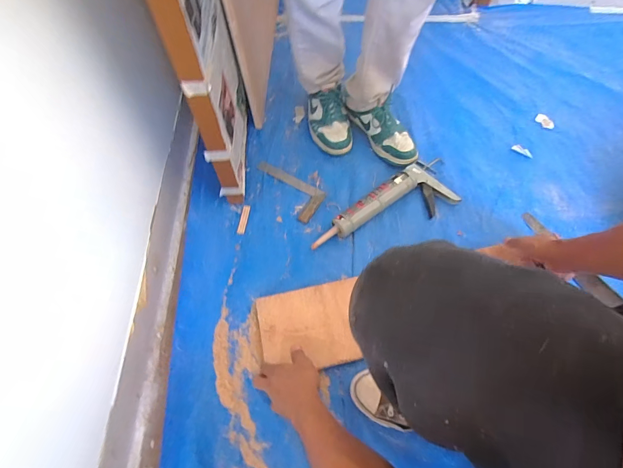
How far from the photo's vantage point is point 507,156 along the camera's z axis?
3.008 feet

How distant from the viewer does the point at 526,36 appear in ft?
3.69

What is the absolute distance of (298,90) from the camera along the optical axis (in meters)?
1.05

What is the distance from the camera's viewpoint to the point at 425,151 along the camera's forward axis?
90.6 cm

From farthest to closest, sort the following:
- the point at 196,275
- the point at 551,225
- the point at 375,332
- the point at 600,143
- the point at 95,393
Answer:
the point at 600,143 → the point at 551,225 → the point at 196,275 → the point at 95,393 → the point at 375,332

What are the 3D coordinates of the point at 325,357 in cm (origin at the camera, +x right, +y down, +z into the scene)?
(2.7, 24.0, 68.2)

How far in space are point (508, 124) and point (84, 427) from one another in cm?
117.3

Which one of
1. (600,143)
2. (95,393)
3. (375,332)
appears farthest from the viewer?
(600,143)

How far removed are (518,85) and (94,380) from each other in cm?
127.7

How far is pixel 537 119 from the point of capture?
3.186ft

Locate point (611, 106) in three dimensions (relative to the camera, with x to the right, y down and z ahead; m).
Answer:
(0.848, -0.359, 0.990)

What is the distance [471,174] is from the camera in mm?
889

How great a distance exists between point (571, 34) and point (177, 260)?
136.2cm

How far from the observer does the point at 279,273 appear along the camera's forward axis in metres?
0.77

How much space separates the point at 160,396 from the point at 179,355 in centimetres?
9.5

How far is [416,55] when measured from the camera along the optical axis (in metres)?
1.11

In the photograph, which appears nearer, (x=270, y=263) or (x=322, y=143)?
(x=270, y=263)

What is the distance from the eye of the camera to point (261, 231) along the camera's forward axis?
0.83 meters

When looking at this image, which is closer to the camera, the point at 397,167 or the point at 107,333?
the point at 107,333

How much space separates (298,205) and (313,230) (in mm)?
77

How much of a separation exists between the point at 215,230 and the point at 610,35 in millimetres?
1353

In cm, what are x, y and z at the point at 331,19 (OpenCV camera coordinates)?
(3.9, -43.1, 70.5)

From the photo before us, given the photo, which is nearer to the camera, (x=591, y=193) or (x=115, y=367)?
(x=115, y=367)
